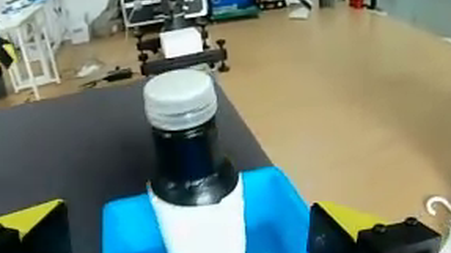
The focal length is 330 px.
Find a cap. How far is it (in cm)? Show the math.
Position in the image: (181, 101)
Edge pixels: (146, 105), (214, 94)
Apparent size = √((214 - 146)² + (105 - 94)²) = 69 px
True size ≈ 3.6 cm
Depth = focal length × true size / apparent size = 330 × 3.6 / 69 = 17.2 cm
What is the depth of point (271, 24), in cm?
363.3
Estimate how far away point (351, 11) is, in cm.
381.1
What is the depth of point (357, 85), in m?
2.183
